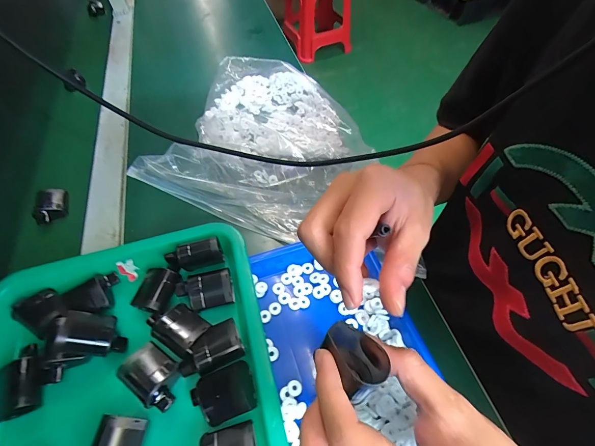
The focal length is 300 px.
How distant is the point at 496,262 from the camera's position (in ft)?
0.88

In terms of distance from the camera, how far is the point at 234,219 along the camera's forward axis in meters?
0.42

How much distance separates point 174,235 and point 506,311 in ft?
1.06

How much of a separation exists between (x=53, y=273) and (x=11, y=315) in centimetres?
5.0

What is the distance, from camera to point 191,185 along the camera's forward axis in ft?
1.31

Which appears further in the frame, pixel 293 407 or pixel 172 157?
pixel 172 157

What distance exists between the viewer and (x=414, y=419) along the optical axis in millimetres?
160

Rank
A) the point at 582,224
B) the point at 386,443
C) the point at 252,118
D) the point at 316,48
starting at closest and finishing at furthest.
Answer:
the point at 386,443, the point at 582,224, the point at 252,118, the point at 316,48

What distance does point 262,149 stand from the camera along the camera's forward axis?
474mm

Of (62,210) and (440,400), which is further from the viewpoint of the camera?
(62,210)

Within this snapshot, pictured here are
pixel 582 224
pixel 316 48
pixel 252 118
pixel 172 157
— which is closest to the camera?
pixel 582 224

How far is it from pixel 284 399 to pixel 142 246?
21.2 centimetres

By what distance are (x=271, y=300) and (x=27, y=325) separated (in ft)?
0.78

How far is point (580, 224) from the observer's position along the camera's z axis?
0.20 meters

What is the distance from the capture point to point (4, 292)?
302 millimetres

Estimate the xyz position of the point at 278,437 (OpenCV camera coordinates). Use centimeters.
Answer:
(-1.6, 18.9, 26.9)

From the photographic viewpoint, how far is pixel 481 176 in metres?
0.27

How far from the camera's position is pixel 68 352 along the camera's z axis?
266 millimetres

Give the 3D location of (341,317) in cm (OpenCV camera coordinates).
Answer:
(4.8, 10.2, 33.1)

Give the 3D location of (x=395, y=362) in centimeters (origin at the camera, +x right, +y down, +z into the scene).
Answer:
(5.4, 7.7, 16.8)

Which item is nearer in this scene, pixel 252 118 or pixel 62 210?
pixel 62 210

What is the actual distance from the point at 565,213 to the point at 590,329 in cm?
7.6

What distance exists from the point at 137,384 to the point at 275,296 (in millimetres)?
151
